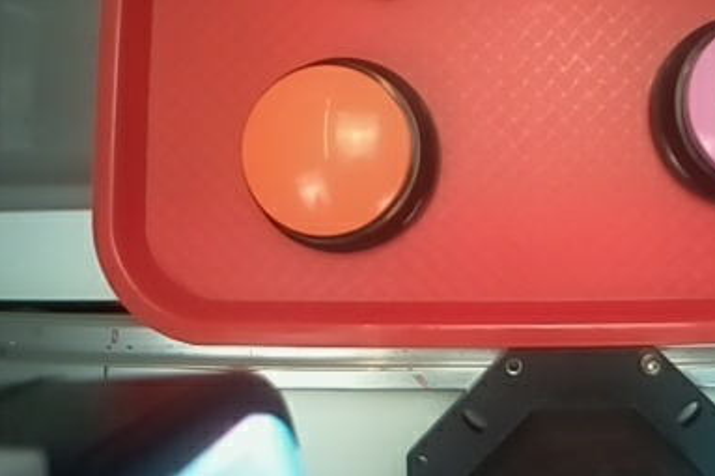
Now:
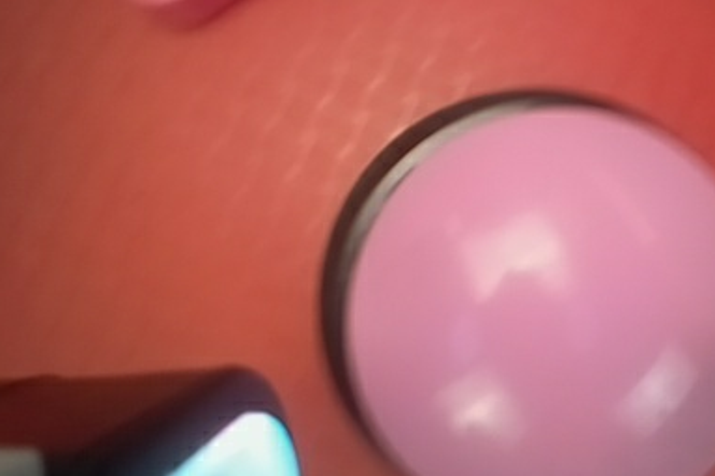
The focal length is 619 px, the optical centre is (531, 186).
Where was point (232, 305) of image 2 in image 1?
[617, 63]
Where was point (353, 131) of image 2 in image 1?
[692, 13]
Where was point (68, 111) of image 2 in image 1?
out of view
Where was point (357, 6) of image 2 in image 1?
out of view
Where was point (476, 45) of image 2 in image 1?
out of view
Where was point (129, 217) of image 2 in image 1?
[588, 11]
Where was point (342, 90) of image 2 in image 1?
out of view
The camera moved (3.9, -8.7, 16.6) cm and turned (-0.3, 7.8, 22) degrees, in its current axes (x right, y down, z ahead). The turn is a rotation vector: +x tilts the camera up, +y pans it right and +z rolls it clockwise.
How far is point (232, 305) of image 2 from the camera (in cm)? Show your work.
In image 1: (617, 63)
Lens distortion: small
Without the rotation = (617, 63) rotated by (0.3, -7.8, -22) degrees = (482, 53)
Shift in y = 53 - 305 = -252 px
Pixels from centre = 53 - 186 = -133 px
Depth = (focal length * move down - pixels from centre * move ahead) / shift = (619 * (-8.7) - (-133) * 16.6) / (-252) = (-5385.3 - (-2207.8)) / (-252) = -3177.5 / (-252) = 12.6 cm
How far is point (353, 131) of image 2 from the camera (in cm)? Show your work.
In image 1: (692, 13)
Lens distortion: small
Without the rotation = (692, 13) rotated by (0.3, -7.8, -22) degrees = (532, -18)
Shift in x = 532 - 353 = 179 px
Pixels from centre = 532 - 531 = 1 px
Depth = (focal length * move right - pixels from centre * move ahead) / shift = (619 * 3.9 - 1 * 16.6) / 179 = (2414.1 - 16.6) / 179 = 2397.5 / 179 = 13.4 cm
